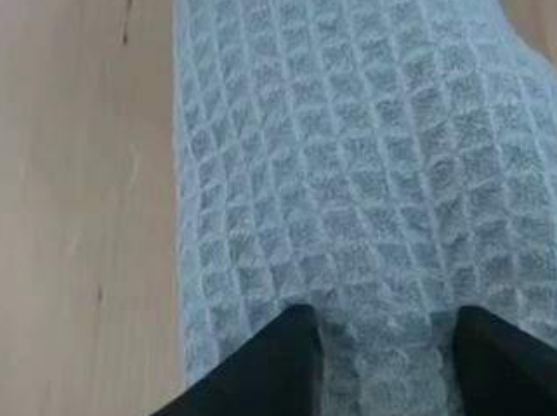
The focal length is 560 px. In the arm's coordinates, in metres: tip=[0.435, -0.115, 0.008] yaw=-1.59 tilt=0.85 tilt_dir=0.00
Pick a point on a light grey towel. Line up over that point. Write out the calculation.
Light grey towel: pixel (382, 198)
Going straight down, the gripper lands at: (377, 345)
Error right in the picture ≈ 0.002 m
Error up in the picture ≈ 0.026 m
Picture right, in the arm's axes = (cos(yaw), sin(yaw)) = (cos(-1.59), sin(-1.59)) = (-0.019, -1.000)
Picture up, in the arm's axes = (-sin(yaw), cos(yaw)) = (1.000, -0.019)
Move = error right · picture right + error up · picture up = 0.002 · (-0.019, -1.000) + 0.026 · (1.000, -0.019) = (0.026, -0.002) m
Target = tip + move = (0.435, -0.115) + (0.026, -0.002) = (0.461, -0.117) m
Length of the move = √(0.026² + (-0.002)²) = 0.026 m
Lined up before the move (within 0.02 m)? 0.026 ≥ 0.02, so no
